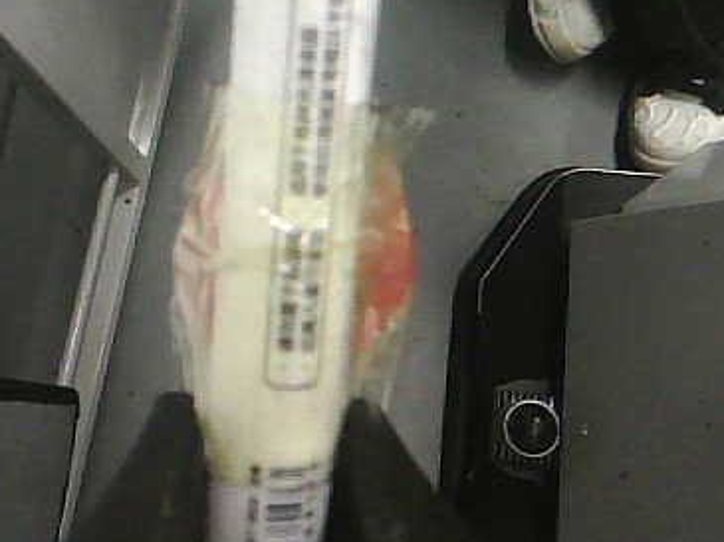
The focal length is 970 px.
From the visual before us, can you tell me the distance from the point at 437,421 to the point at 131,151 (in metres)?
0.523

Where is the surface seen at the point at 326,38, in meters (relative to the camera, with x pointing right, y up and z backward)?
(-0.003, 0.023, -0.095)

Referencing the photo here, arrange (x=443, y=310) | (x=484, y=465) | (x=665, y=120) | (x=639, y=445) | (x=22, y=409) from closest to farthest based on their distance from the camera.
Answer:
(x=22, y=409), (x=639, y=445), (x=484, y=465), (x=665, y=120), (x=443, y=310)

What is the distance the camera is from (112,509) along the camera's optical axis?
0.285 feet

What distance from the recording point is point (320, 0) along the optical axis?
94mm

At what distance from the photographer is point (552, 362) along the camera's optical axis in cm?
93.0

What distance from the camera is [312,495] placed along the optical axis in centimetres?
10.7

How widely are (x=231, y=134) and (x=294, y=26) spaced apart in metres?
0.013

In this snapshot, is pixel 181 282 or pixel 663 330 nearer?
pixel 181 282

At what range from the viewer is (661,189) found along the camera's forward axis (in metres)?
0.893

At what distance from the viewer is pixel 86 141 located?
57.9 cm

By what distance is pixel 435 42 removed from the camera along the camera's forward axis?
3.694ft

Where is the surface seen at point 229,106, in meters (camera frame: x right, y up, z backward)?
(-0.014, 0.017, -0.099)

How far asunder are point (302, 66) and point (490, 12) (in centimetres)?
108.2

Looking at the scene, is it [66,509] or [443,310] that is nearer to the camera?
[66,509]

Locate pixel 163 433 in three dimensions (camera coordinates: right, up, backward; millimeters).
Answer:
(-20, -17, -101)

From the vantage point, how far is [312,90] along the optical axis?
0.096 metres

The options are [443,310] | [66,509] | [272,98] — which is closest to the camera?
[272,98]

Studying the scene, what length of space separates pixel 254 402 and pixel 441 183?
1007 millimetres

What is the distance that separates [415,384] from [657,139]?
13.76 inches

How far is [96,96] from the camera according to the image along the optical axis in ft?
1.855

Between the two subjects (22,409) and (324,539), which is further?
(22,409)

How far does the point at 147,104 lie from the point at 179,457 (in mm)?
610
